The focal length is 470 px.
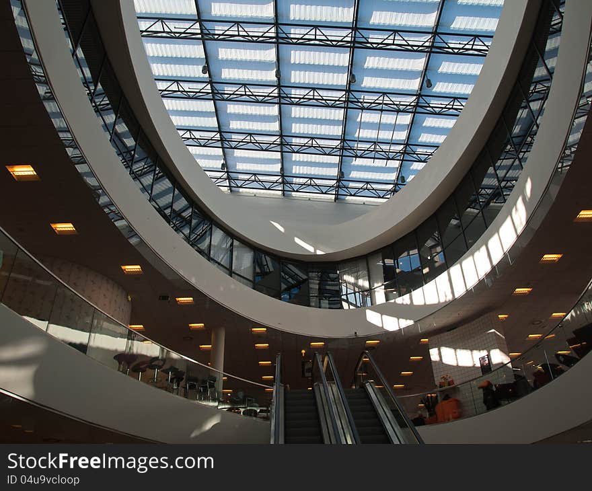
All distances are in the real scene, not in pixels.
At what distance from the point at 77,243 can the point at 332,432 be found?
781 centimetres

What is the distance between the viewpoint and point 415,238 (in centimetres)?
1948

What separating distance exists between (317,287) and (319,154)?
26.0 feet

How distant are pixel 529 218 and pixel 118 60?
10667 millimetres

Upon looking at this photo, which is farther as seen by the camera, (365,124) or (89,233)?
(365,124)

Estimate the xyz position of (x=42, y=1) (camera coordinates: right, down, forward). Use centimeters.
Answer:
(-424, -407, 791)

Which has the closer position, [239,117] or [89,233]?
[89,233]

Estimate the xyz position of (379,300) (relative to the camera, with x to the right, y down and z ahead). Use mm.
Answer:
(3462, 2294, 19594)

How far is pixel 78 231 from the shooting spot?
1138 cm

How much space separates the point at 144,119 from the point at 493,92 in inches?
398

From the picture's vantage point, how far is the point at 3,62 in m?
7.28

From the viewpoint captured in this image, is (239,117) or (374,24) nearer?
(374,24)

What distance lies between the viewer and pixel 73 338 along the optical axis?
802 cm

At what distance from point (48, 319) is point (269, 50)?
1609cm

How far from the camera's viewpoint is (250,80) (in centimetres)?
2178

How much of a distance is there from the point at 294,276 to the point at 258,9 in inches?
436

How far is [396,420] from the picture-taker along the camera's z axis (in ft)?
28.0

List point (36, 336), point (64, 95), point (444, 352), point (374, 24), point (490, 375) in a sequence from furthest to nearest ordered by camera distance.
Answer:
point (374, 24) → point (444, 352) → point (490, 375) → point (64, 95) → point (36, 336)

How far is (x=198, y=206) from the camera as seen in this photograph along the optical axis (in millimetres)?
17750

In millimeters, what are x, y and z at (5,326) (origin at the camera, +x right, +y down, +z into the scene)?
(-3992, 1115, 6520)

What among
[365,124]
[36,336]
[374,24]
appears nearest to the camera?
[36,336]

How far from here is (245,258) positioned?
1989cm

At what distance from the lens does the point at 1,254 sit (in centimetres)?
661
